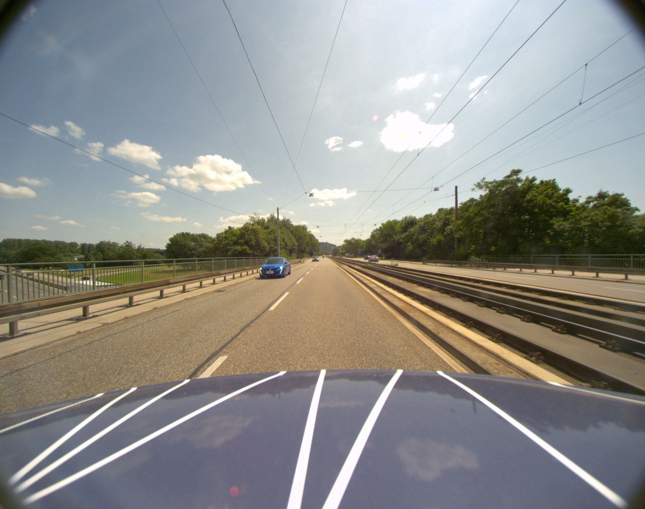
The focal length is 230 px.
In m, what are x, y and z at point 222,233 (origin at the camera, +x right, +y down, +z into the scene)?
(-20.26, -4.59, 45.25)

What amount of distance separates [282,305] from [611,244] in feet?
91.6

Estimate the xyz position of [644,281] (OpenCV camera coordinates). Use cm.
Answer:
(1793, 138, 1266)

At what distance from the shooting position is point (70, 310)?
16.9ft

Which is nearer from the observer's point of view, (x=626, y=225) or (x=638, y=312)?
(x=638, y=312)

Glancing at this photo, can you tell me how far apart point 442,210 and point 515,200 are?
117ft

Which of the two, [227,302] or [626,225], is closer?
[227,302]

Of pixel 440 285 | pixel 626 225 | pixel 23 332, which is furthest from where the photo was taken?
pixel 626 225

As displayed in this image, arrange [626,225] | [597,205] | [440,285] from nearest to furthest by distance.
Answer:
1. [440,285]
2. [626,225]
3. [597,205]

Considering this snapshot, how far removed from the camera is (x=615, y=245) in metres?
18.8

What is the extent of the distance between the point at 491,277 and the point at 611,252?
38.5ft

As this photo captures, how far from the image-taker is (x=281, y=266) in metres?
15.5

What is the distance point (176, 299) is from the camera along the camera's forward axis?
8812 mm

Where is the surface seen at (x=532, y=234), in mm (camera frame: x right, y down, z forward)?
(24822, -2716, 26883)

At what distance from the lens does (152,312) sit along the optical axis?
6.99m

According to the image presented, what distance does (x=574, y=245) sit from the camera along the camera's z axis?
801 inches

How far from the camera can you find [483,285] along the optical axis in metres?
10.8

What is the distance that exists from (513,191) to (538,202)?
3309 millimetres

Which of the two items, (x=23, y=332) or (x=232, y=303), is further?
(x=232, y=303)

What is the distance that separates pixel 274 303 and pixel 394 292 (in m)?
4.80

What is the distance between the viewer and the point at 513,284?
11.9m

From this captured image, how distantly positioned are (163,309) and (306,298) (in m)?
4.71

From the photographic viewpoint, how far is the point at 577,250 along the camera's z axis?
20058 mm
